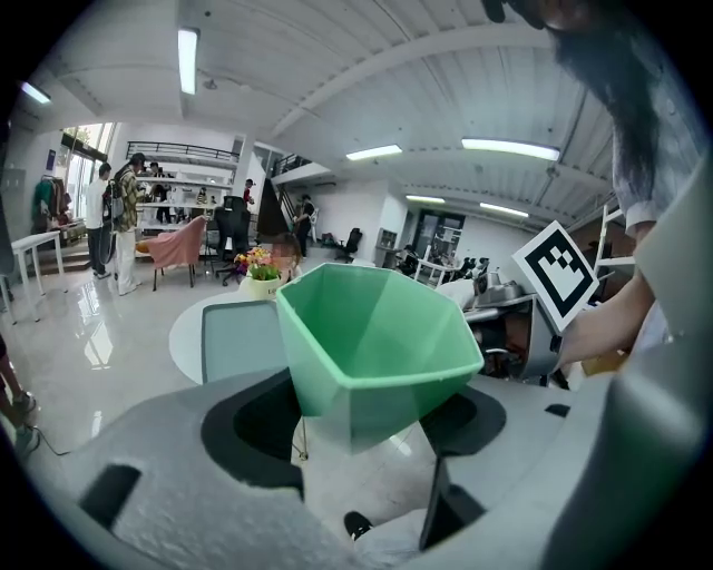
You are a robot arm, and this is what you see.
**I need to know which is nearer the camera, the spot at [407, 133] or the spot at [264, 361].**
spot at [264, 361]

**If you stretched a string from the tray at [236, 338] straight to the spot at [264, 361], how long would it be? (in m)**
0.11

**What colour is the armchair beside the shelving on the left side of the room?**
The armchair is pink.

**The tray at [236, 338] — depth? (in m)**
0.36

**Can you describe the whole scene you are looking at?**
I'm looking into a bright, open indoor space with a shiny pale floor, a white ceiling and strip lights, and my gripper is holding a green faceted container in front of me. Behind it are a round white table, a pot of colourful flowers, several chairs and some shelving, with people standing around in the background. On the right, a person is close by, next to a square black-and-white marker.

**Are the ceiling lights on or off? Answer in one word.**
On

